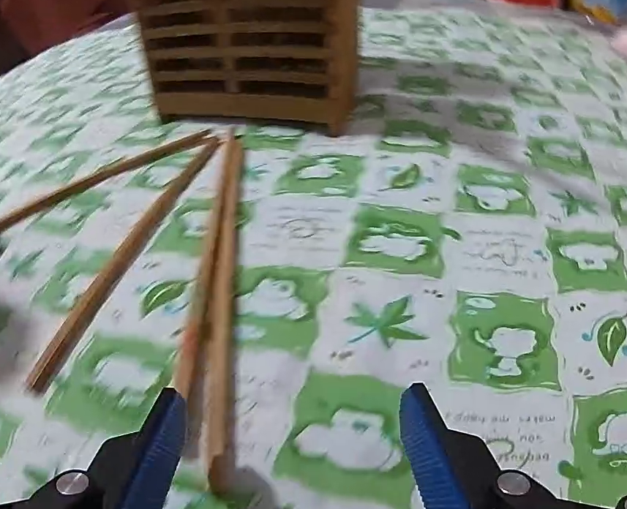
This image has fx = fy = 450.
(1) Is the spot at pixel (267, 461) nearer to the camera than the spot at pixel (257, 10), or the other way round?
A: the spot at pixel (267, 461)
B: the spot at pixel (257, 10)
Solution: A
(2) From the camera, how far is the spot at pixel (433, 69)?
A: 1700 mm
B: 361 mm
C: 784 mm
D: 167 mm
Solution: B
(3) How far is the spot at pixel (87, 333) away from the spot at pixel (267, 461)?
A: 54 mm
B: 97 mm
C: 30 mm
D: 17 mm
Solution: B
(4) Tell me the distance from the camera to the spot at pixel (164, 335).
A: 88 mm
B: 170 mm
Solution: B
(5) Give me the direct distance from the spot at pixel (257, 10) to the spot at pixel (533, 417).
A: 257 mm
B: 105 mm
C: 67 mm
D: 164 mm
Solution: A
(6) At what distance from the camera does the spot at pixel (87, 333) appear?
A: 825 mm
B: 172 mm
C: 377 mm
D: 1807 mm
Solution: B
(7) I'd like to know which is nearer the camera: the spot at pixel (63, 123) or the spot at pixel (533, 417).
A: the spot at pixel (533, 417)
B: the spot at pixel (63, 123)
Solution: A
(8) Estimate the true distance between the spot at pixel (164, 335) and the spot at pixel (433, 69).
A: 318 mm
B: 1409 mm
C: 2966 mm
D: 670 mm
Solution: A
